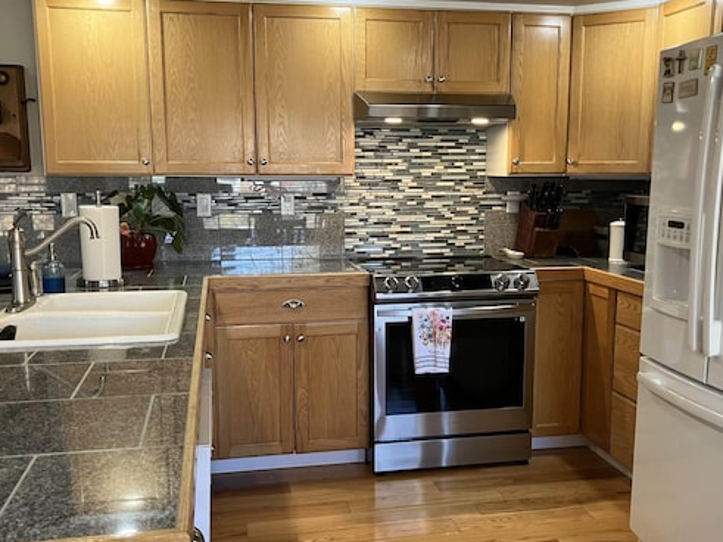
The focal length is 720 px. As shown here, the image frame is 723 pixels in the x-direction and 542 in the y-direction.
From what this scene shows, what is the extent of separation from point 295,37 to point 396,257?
3.92 ft

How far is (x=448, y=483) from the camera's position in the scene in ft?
10.4

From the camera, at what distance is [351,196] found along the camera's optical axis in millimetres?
3761

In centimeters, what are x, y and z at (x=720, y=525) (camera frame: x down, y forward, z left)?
(75, 207, -106)

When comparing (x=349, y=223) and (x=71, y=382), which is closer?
(x=71, y=382)

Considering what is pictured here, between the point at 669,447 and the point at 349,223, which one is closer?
the point at 669,447

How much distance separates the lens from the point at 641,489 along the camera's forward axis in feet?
8.23

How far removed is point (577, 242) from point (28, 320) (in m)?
2.75

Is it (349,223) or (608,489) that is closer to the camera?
(608,489)

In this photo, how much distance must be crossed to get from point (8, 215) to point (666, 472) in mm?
3048

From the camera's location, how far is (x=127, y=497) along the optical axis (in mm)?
948

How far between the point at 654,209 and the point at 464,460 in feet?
5.01

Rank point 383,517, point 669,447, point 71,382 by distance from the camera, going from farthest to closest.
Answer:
point 383,517
point 669,447
point 71,382

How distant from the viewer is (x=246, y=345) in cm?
317

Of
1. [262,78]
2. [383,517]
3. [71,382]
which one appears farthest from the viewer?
[262,78]

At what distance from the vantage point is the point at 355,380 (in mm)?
3291

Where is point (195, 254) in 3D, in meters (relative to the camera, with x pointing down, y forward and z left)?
(-0.08, 3.66, 0.84)

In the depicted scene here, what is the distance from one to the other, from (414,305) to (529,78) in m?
1.30

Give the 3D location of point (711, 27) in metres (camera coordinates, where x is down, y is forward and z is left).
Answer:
(-1.01, 2.97, -1.46)

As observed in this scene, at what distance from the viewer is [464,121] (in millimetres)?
3708

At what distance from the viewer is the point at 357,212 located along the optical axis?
3775 millimetres

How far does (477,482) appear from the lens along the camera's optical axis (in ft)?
10.5

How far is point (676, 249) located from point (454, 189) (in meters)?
1.68
